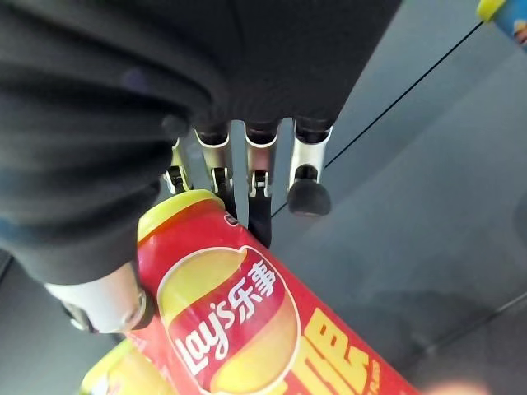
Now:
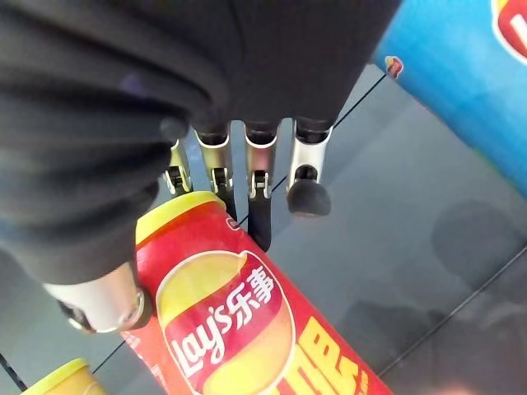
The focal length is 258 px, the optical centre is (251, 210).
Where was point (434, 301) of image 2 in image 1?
[498, 288]
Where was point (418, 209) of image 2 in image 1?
[495, 191]
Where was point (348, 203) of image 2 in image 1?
[413, 182]
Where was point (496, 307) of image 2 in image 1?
out of view
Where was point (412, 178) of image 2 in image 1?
[492, 156]
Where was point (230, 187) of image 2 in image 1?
on the gripper
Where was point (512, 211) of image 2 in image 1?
out of view
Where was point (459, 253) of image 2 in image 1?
out of view
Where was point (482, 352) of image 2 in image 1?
out of view
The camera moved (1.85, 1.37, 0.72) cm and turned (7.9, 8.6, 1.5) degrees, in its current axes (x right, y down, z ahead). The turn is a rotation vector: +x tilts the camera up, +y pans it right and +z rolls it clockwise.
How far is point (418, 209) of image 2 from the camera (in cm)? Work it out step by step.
Match in image 1: (495, 191)
Lens distortion: small
Corrected for the turn = (495, 191) rotated by (-7.9, -8.6, -1.5) degrees = (430, 222)
Parallax in y = 222 - 209 = 13 px
Pixels from centre = 222 - 210 = 12 px
Depth = (focal length · move down - pixels from centre · move ahead) / parallax = (258 · 1.37 - 12 · 0.72) / 13 = (353.46 - 8.64) / 13 = 344.82 / 13 = 26.5 cm
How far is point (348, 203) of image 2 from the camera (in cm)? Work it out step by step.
Match in image 1: (413, 182)
Lens distortion: small
Corrected for the turn = (413, 182) rotated by (-7.9, -8.6, -1.5) degrees = (362, 215)
Parallax in x = 362 - 348 = 14 px
Pixels from centre = 362 - 251 = 111 px
Depth = (focal length · move right - pixels from centre · move ahead) / parallax = (258 · 1.85 - 111 · 0.72) / 14 = (477.3 - 79.92) / 14 = 397.38 / 14 = 28.4 cm
